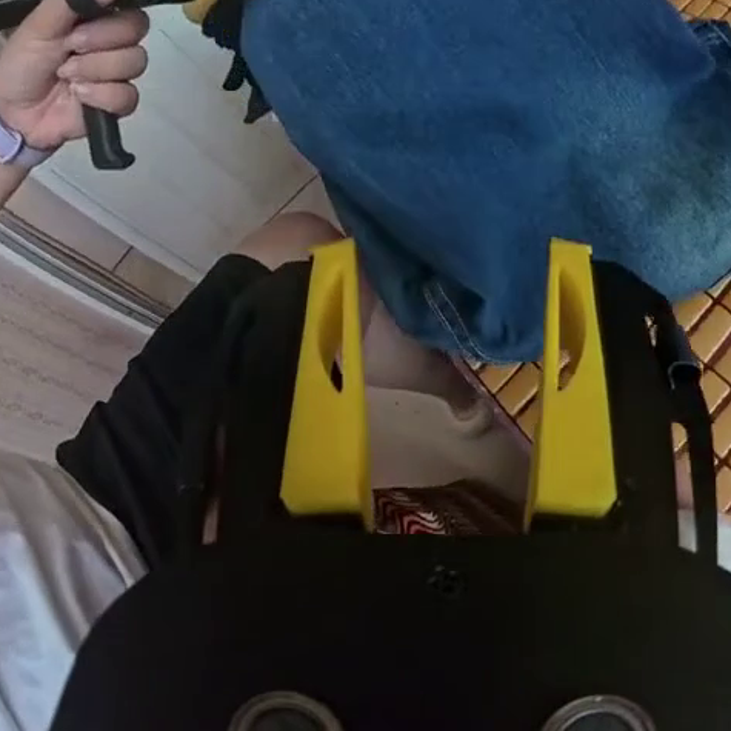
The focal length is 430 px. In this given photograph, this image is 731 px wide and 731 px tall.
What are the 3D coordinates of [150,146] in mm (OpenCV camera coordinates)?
(-624, -551, 1032)

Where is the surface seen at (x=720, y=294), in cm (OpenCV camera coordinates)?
(22.2, -3.1, 21.0)

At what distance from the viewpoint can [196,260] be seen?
4.515 ft

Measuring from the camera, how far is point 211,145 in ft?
3.591

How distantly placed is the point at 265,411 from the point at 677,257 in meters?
0.240

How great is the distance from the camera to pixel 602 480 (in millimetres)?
63

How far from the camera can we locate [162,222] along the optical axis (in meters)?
1.219

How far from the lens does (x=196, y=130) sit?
1044 millimetres

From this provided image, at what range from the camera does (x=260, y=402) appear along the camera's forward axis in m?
0.083

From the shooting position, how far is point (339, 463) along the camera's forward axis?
7.3cm

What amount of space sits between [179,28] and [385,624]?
1.224 meters

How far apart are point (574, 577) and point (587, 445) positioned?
25mm

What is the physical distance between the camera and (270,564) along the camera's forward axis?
58 mm

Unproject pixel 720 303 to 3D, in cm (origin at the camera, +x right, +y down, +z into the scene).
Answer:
(22.0, -2.5, 21.0)

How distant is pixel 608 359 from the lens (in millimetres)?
76

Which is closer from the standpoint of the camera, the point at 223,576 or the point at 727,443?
the point at 223,576

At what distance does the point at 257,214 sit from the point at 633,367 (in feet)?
4.559

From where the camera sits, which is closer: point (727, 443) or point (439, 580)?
point (439, 580)

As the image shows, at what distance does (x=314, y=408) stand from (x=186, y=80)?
121.3 cm

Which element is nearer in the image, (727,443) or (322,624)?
(322,624)

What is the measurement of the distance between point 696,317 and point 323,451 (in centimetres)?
25.7
